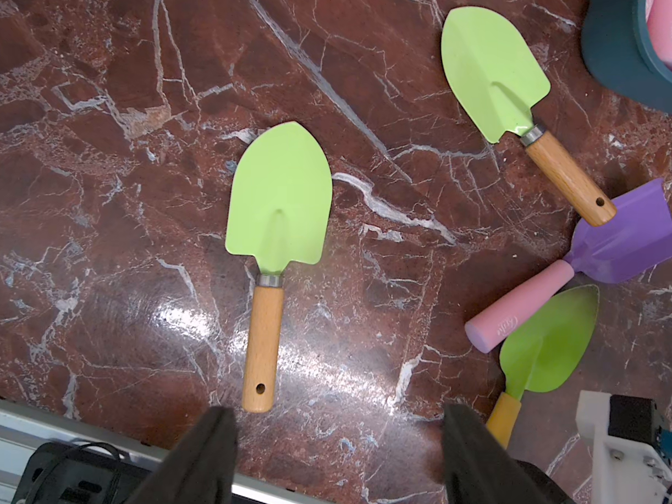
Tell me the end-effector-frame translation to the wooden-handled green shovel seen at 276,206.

Left: 4.4 centimetres; down: 3.1 centimetres; forward: 18.6 centimetres

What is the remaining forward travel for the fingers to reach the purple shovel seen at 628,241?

21.4 centimetres

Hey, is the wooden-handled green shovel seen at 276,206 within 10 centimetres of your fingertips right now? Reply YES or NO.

NO

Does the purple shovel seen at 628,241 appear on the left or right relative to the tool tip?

Right

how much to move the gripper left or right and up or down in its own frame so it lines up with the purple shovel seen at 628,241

Right: 25.3 centimetres; down: 7.5 centimetres

